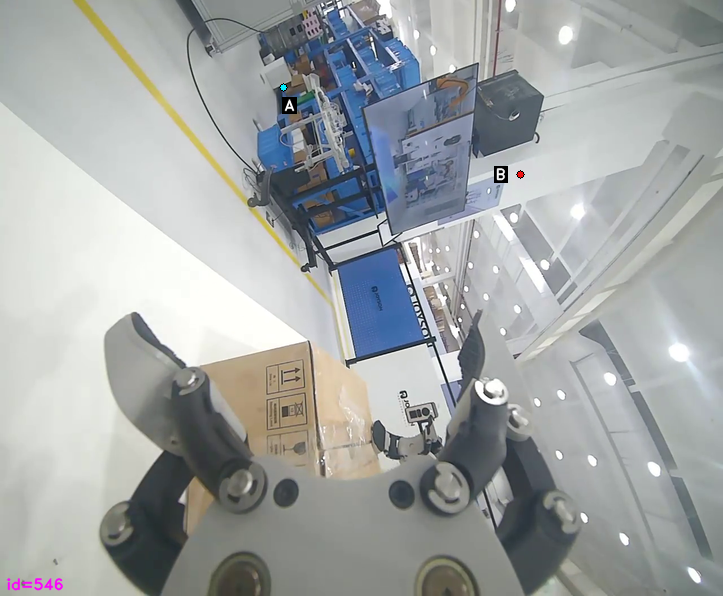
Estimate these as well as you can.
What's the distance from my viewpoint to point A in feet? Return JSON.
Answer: {"estimate_ft": 13.2}
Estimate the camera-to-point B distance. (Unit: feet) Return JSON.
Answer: {"estimate_ft": 10.5}
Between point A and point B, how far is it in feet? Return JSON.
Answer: {"estimate_ft": 11.9}
